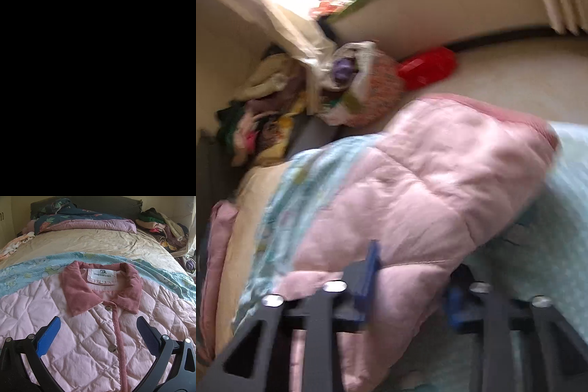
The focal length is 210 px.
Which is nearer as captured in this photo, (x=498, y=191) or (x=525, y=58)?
(x=498, y=191)

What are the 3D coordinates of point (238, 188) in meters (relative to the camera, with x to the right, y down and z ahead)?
(-1.225, -0.059, 1.335)

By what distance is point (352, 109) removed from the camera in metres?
1.098

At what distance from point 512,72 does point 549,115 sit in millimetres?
351

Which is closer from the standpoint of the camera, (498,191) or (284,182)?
(498,191)

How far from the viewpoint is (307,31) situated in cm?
101.3

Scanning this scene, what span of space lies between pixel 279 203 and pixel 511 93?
3.012ft

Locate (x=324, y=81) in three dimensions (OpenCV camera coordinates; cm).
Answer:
(-42.7, -70.3, 111.0)

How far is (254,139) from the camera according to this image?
3.754 feet

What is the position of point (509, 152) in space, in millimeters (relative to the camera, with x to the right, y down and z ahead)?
(55, -21, 86)

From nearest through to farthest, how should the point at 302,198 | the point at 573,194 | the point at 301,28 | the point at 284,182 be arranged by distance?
1. the point at 573,194
2. the point at 302,198
3. the point at 284,182
4. the point at 301,28

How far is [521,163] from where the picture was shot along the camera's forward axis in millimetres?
86

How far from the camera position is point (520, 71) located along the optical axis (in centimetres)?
72.6

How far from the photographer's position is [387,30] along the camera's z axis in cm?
103.3

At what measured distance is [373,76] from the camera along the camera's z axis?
99.3 cm

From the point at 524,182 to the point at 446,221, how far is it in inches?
1.78

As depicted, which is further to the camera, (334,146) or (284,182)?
(284,182)

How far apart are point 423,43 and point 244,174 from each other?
5.317ft

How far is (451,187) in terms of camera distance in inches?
3.61

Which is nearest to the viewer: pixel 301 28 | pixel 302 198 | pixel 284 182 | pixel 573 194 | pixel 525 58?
pixel 573 194

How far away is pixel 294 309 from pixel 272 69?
62.76 inches

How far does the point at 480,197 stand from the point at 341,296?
0.071 m

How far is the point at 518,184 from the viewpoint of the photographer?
8.8 cm
